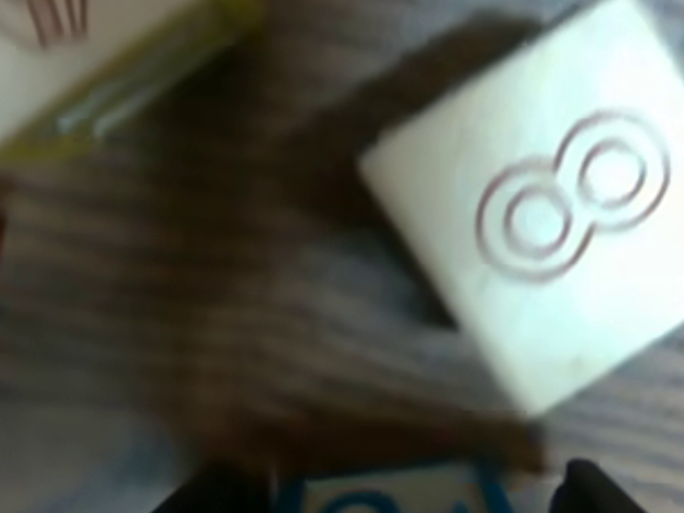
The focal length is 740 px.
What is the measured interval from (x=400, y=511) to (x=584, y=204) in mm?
42

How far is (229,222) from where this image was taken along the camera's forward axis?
0.099 metres

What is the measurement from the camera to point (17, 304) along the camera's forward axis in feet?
0.333

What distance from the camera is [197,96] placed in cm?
9.7

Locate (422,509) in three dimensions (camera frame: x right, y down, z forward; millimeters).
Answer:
(10, 30, 87)

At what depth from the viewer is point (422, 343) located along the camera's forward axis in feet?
0.335

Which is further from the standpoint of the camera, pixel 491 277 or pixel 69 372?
pixel 69 372

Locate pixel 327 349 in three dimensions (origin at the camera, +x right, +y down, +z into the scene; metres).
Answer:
(-0.002, 0.013, 0.102)

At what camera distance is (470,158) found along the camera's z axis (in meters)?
0.067

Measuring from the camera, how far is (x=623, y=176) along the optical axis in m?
0.068

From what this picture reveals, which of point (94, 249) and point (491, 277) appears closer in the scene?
point (491, 277)

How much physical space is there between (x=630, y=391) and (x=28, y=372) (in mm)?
83

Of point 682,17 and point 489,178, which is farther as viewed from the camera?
point 682,17

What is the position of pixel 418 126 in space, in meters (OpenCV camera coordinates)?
(0.007, -0.012, 0.067)

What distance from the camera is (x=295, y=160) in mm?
98

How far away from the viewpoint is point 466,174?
2.66 inches

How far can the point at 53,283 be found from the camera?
0.101m

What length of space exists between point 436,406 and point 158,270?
0.042m

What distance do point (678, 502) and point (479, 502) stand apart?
0.126 ft
